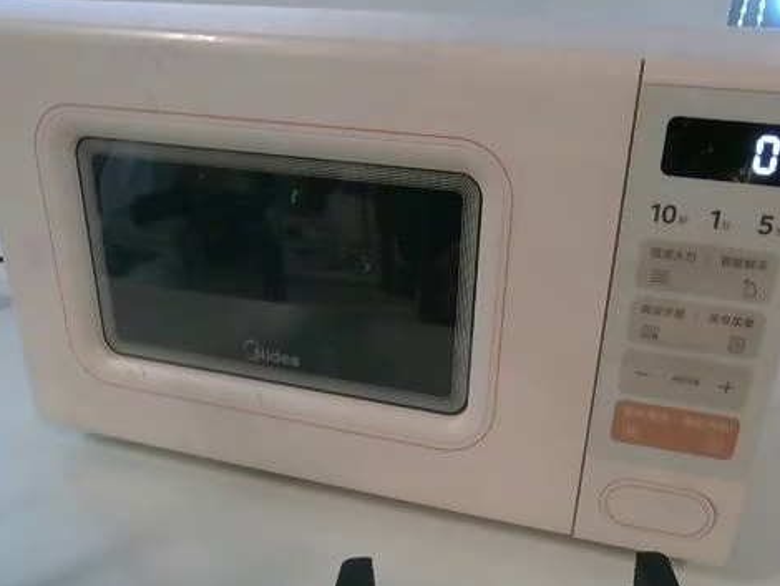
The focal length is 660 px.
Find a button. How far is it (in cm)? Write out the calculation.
Location: (661, 510)
Opposite edges: (600, 498), (714, 519)
Span in pixels = √((714 - 600)² + (519 - 498)²) = 116 px
Physical span ≈ 5.7 cm
Depth = focal length × physical span / span in pixels = 660 × 5.7 / 116 = 32.4 cm
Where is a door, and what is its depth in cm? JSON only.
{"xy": [284, 269], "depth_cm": 33.5}
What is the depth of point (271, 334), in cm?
35.3
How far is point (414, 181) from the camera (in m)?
0.301
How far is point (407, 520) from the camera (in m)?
0.374
